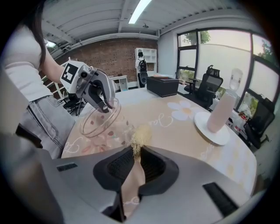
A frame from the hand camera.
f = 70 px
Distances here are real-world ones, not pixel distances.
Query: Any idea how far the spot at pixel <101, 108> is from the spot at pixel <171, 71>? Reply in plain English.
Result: Best guess: 3240 millimeters.
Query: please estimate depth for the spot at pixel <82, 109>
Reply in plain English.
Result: Close to 321 millimeters.
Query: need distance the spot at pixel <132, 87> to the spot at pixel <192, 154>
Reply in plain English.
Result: About 3464 millimeters apart.
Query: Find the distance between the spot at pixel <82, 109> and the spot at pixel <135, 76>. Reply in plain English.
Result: The distance is about 3247 millimeters.
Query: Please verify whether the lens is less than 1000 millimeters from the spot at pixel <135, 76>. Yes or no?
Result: No.
